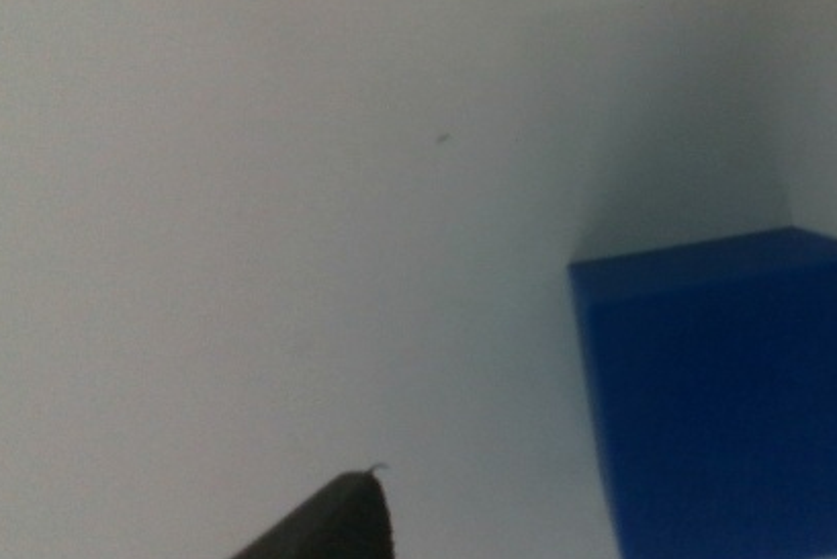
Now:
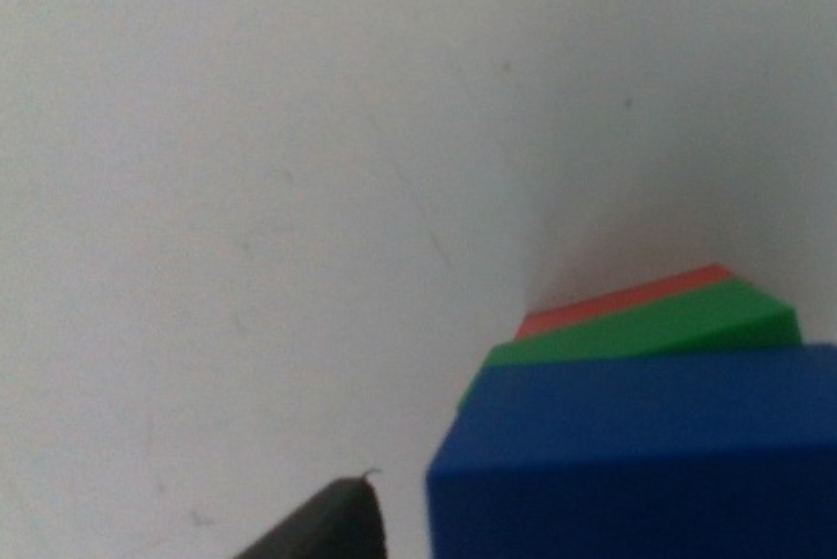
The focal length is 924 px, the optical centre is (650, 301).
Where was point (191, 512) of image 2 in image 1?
out of view
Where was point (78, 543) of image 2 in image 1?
out of view
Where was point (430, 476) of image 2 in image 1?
moved
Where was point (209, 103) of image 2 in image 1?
hidden
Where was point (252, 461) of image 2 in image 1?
out of view
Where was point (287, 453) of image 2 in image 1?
out of view
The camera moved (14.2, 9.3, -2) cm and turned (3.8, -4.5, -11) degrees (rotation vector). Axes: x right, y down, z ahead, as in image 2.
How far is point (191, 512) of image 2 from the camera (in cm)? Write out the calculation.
Match in image 1: out of view, so can't triangulate
Depth by eye ≈ 23.3 cm
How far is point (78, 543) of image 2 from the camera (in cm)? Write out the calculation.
Match in image 1: out of view, so can't triangulate
Depth by eye ≈ 23.3 cm
